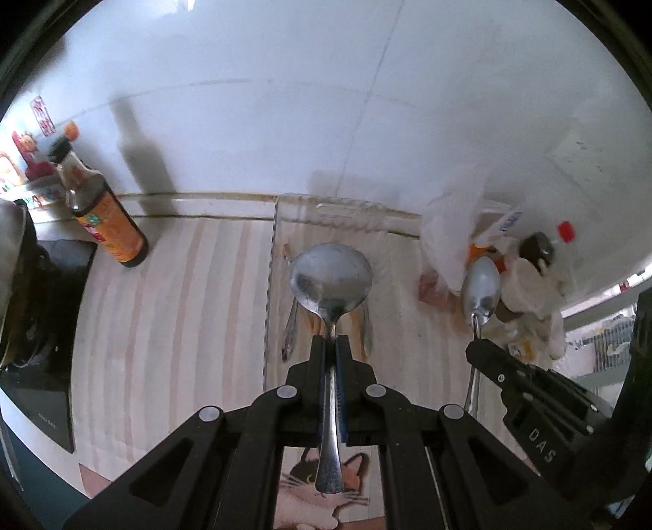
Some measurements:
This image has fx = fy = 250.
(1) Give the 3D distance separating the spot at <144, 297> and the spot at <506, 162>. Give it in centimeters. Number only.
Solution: 55.1
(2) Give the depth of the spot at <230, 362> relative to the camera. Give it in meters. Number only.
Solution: 0.294
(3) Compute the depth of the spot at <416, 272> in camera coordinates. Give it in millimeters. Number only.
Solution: 393
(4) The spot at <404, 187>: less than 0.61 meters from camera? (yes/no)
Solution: yes
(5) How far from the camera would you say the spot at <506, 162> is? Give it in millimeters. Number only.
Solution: 251
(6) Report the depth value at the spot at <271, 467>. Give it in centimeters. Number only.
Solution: 4.7
